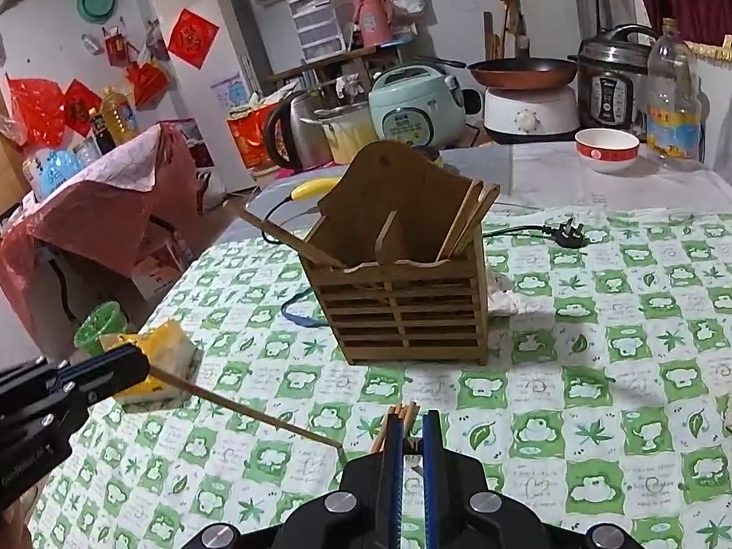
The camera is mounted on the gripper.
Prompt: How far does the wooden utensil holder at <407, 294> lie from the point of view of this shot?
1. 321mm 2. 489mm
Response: 1

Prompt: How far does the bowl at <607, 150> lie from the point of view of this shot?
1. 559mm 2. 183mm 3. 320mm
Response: 1

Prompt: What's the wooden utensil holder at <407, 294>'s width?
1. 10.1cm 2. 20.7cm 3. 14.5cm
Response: 3

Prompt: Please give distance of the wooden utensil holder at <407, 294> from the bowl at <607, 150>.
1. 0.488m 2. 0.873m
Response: 1

